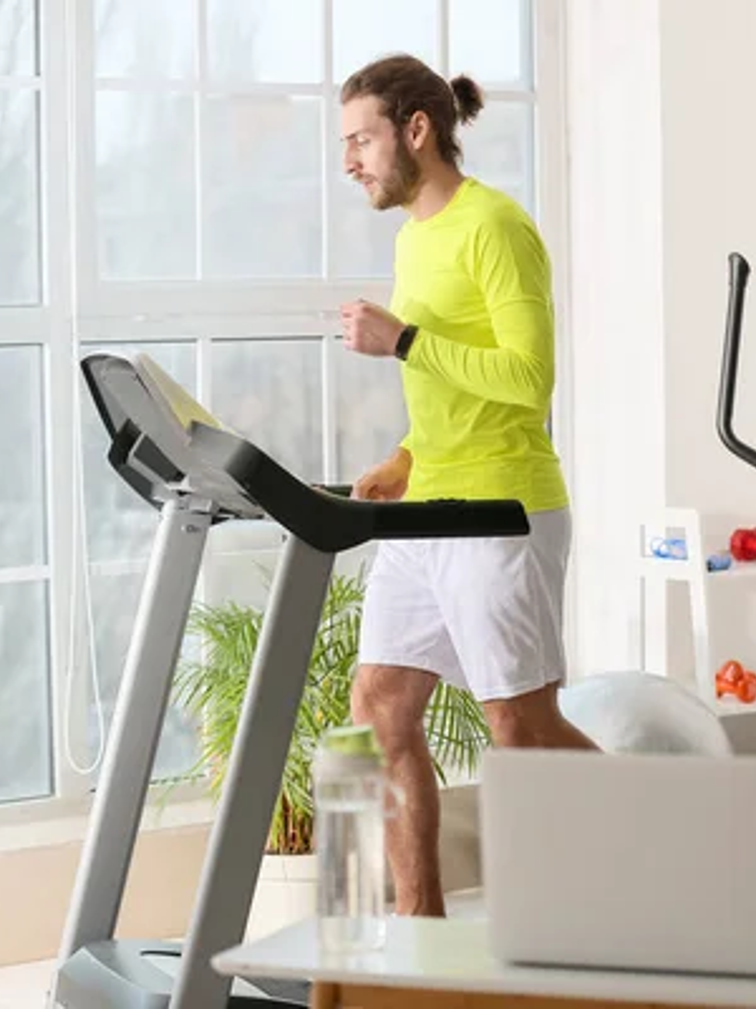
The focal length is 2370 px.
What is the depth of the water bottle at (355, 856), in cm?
227.3
